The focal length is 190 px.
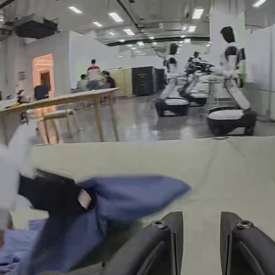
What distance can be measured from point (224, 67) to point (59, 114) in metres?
2.78

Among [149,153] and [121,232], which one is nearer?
[121,232]

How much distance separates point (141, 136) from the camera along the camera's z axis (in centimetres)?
293.7

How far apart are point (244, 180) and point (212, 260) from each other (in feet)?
1.17

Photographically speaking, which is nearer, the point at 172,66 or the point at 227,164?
the point at 227,164

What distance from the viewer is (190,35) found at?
745.2 centimetres

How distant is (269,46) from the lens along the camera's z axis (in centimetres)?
244.4

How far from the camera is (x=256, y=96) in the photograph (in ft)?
10.20

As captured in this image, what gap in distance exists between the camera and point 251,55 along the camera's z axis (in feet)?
10.24

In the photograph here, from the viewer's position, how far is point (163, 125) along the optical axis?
3366 millimetres

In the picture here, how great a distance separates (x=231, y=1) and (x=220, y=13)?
56.6 centimetres

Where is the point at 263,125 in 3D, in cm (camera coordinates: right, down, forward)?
(203.4, -19.7, 253.9)

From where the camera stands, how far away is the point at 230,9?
446.6 cm

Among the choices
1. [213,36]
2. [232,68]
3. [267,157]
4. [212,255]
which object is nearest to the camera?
[212,255]

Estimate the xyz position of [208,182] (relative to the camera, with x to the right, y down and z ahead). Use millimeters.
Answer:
(241, 161, 607)

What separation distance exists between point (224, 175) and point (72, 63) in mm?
7629

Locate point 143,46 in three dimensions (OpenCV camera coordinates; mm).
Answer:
(43, -4070, 7890)

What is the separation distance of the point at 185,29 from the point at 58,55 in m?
5.59

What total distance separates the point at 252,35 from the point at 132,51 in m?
5.96

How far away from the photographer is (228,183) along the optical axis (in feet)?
1.87

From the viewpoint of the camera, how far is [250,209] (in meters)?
0.42

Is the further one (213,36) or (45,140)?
(213,36)

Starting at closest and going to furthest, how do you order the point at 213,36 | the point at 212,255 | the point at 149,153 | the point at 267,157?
the point at 212,255 → the point at 267,157 → the point at 149,153 → the point at 213,36
